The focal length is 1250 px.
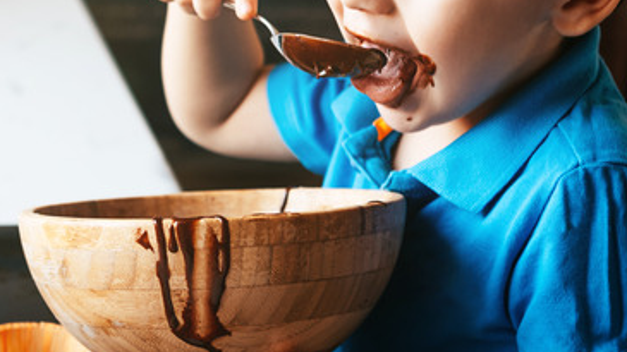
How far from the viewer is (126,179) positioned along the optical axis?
1184 mm

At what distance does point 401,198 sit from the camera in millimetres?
827

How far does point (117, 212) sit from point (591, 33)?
1.28 ft

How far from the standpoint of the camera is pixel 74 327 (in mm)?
770

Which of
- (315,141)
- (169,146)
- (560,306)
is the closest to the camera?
(560,306)

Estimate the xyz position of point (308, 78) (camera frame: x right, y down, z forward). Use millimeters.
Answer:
(-5, -92, 1176)

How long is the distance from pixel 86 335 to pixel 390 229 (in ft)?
0.66

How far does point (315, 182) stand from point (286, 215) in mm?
1596

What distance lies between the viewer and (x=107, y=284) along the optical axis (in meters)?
0.73

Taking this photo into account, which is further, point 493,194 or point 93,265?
point 493,194

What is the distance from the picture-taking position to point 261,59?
1206 millimetres

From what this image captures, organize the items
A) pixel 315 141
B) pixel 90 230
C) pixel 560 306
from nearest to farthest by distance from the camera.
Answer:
pixel 90 230
pixel 560 306
pixel 315 141

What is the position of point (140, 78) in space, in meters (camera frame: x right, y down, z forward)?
(-0.35, -0.20, 2.53)

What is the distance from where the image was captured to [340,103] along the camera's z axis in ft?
3.63

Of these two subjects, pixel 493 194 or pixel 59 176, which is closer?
pixel 493 194

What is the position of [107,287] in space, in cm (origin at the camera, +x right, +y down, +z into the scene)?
(-12, 7, 73)

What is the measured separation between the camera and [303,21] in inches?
102

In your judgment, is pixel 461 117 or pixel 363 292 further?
pixel 461 117

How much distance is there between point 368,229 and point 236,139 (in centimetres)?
46

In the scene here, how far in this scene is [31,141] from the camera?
1.26 meters

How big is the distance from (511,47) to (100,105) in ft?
1.92

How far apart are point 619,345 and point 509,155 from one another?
16 centimetres

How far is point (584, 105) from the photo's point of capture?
0.93 meters
